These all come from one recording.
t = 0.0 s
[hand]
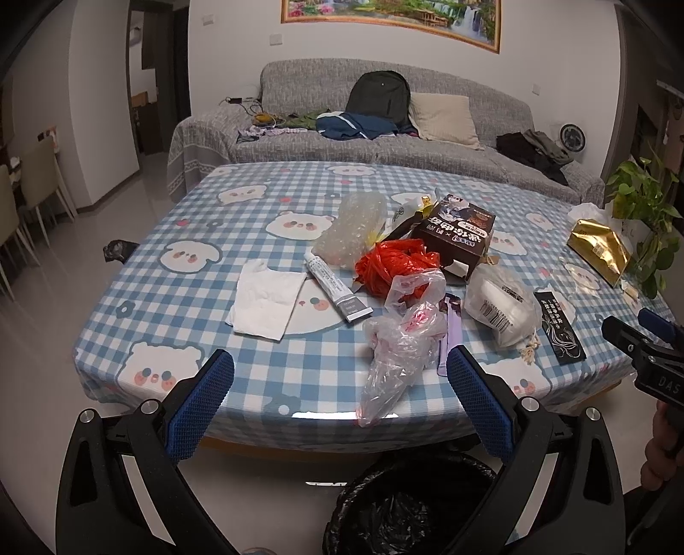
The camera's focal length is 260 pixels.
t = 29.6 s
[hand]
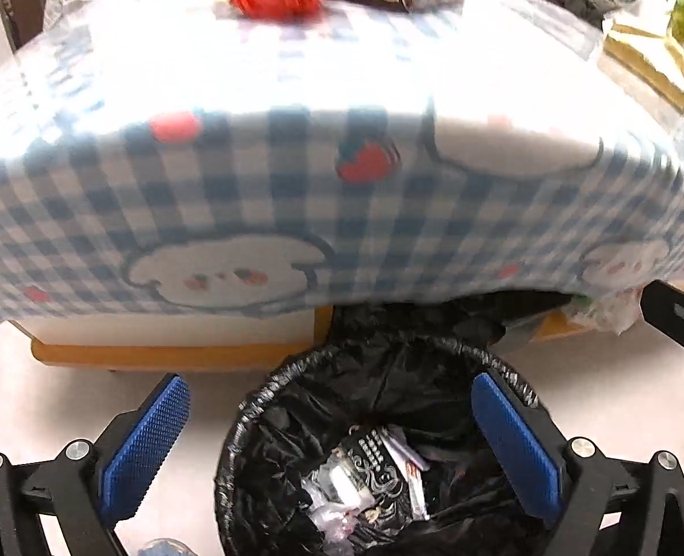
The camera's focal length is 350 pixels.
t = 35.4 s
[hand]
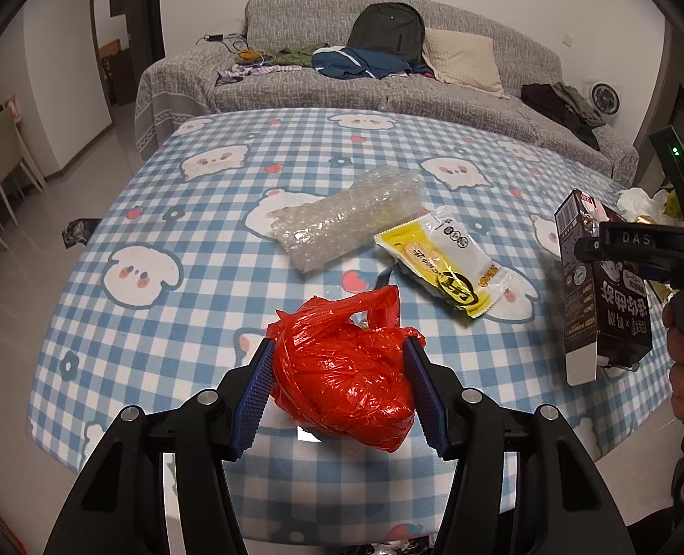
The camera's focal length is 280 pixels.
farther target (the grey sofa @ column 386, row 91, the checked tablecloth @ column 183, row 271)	The grey sofa.
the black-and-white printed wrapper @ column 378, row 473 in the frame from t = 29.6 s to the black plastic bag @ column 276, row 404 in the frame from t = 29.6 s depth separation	0.161 m.
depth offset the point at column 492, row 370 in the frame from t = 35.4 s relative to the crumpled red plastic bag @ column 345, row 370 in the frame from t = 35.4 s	0.085 m.
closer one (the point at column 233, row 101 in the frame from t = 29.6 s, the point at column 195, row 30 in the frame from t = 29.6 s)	The point at column 233, row 101 in the frame from t = 29.6 s.
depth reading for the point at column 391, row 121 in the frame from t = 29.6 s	0.126 m.
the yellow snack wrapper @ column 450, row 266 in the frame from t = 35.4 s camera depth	0.233 m.
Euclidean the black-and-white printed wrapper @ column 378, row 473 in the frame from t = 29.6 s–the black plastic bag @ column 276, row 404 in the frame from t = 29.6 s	0.252 m.
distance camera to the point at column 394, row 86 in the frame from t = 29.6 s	0.131 m.
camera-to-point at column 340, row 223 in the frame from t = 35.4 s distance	0.213 m.
